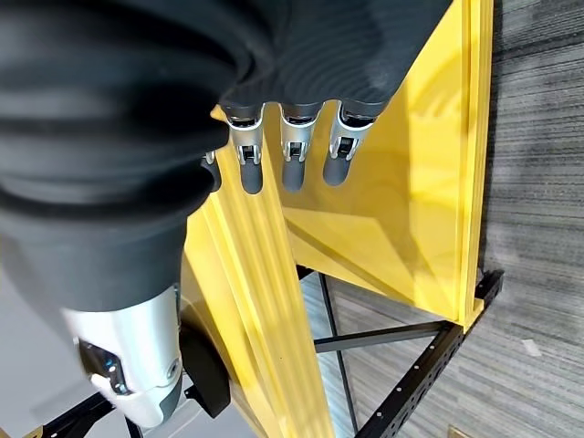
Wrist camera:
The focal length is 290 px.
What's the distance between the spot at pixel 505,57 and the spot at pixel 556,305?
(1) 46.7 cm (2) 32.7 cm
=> (1) 46.7 cm
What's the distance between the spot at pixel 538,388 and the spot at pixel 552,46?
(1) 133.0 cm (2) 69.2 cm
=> (2) 69.2 cm
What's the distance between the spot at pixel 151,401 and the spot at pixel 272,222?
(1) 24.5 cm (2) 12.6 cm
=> (2) 12.6 cm
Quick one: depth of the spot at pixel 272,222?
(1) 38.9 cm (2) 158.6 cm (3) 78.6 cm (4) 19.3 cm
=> (4) 19.3 cm
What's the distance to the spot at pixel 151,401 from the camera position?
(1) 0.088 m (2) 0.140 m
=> (1) 0.088 m
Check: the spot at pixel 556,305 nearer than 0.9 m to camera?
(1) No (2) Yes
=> (2) Yes
